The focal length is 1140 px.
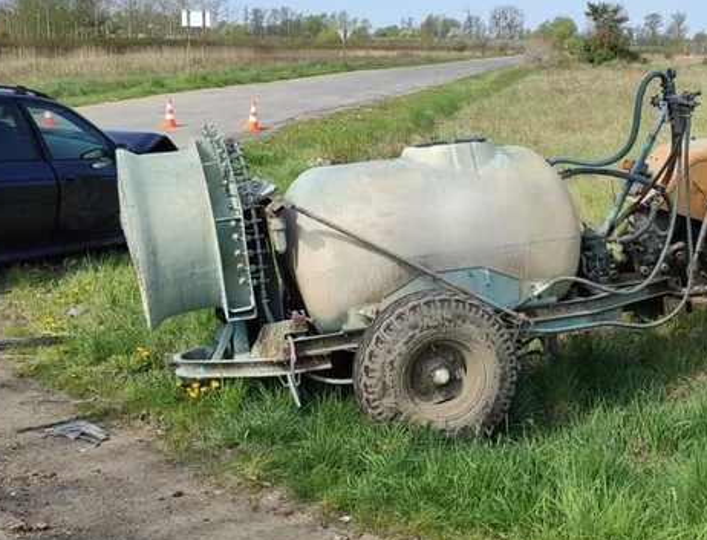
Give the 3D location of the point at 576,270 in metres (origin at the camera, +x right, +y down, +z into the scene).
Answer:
(1.14, 0.00, 5.80)

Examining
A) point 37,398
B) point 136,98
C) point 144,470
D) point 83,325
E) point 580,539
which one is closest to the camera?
point 580,539

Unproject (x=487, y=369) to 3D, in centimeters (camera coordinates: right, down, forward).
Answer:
(61, 45, 517)

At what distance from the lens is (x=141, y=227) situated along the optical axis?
511cm

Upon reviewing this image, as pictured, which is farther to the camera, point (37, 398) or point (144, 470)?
point (37, 398)

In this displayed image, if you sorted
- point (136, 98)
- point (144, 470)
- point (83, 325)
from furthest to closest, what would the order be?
point (136, 98) → point (83, 325) → point (144, 470)

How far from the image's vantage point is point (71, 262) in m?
9.23

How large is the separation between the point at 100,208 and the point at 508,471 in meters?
5.61

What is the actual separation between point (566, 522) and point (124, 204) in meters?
2.44

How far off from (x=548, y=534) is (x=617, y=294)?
198cm

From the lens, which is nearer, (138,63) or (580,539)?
(580,539)

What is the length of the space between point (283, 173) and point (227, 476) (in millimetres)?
7924

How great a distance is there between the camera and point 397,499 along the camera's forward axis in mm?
4595

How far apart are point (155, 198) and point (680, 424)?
2646 millimetres

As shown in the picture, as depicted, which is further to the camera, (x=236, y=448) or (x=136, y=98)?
(x=136, y=98)

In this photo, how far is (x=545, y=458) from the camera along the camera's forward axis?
489 centimetres

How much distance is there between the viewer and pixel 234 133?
19366 mm

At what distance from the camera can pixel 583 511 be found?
14.1 feet

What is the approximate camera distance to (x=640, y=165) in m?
6.23

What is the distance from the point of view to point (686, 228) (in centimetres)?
679

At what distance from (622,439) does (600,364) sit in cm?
116

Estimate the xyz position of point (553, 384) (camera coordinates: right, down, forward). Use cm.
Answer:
(107, 61, 603)

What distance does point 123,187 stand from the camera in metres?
5.18
